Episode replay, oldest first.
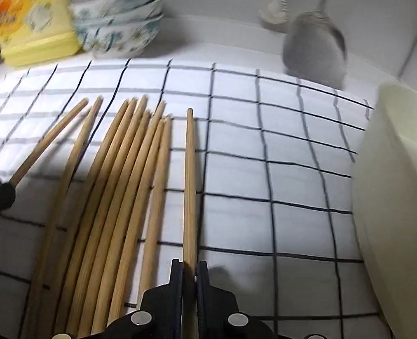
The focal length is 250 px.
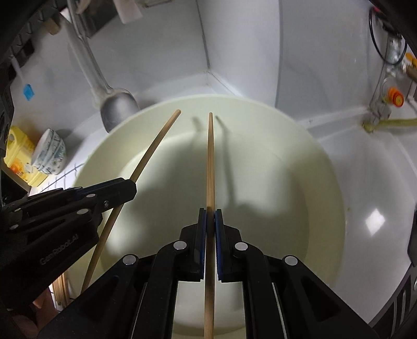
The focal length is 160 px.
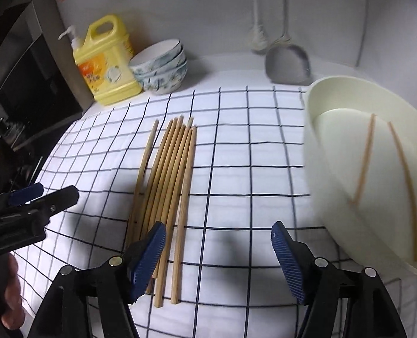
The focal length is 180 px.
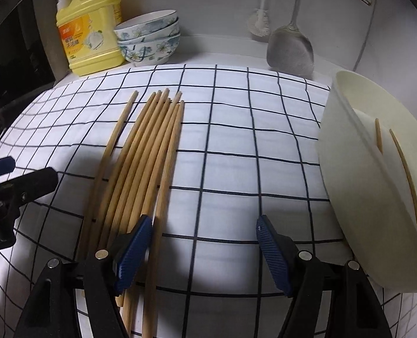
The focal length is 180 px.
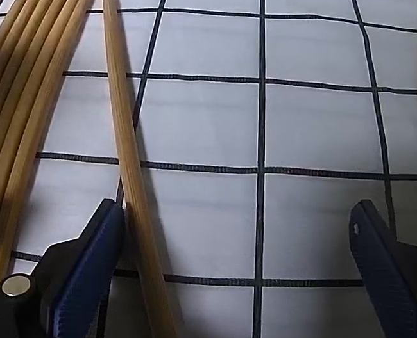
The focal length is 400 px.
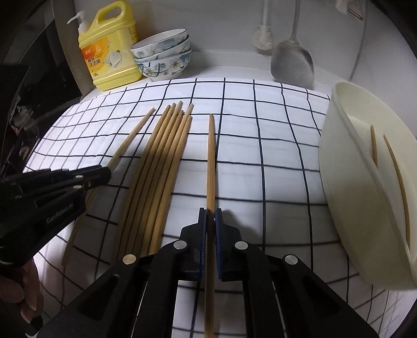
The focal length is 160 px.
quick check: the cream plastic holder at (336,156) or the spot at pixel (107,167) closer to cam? the cream plastic holder at (336,156)
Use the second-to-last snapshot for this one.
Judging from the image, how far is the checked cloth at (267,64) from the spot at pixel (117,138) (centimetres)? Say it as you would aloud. seven centimetres
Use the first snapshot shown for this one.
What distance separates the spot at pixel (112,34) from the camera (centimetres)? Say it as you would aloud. twenty-five centimetres
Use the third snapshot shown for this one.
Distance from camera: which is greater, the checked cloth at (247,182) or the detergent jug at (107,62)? the detergent jug
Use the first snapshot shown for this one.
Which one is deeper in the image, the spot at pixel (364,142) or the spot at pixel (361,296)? the spot at pixel (364,142)
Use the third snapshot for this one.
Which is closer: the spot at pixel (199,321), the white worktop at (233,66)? the spot at pixel (199,321)
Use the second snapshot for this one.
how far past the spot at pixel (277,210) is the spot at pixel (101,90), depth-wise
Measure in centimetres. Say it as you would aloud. twelve centimetres
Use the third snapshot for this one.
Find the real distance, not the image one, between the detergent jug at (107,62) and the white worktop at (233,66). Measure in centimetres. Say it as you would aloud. twenty-nine centimetres
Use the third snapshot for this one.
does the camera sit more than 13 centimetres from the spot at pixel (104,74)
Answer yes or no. yes
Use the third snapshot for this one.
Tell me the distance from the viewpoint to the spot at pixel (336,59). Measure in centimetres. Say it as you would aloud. thirty-two centimetres
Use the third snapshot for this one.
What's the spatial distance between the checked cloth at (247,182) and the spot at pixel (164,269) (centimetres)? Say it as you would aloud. thirteen centimetres
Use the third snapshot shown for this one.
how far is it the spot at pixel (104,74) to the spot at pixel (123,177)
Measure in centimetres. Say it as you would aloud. twenty-seven centimetres
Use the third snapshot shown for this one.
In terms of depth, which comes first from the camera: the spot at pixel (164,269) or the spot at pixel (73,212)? the spot at pixel (164,269)
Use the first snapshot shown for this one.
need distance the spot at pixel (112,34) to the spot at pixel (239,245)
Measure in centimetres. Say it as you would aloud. twenty-six centimetres
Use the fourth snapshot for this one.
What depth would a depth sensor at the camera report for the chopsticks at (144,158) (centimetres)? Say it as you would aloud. fifteen centimetres
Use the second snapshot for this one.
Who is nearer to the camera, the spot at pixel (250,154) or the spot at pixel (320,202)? the spot at pixel (320,202)
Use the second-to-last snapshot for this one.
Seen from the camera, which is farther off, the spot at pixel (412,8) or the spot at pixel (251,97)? the spot at pixel (412,8)
